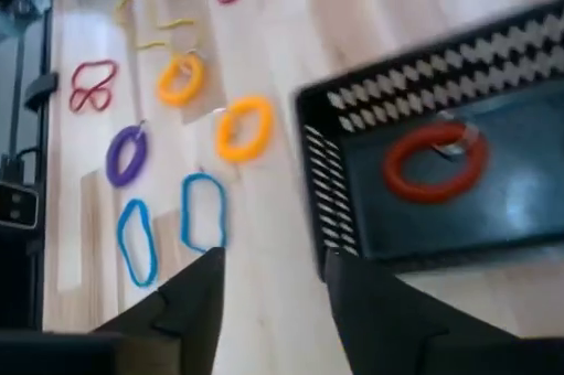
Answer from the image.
Relative to the gripper, how far over to the left or right is the black slotted plastic bin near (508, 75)?
132 millimeters right
Estimate depth: the black slotted plastic bin.
191 millimeters
Along the gripper frame's vertical axis, how far is the black slotted plastic bin from where the gripper points?
52 millimeters up
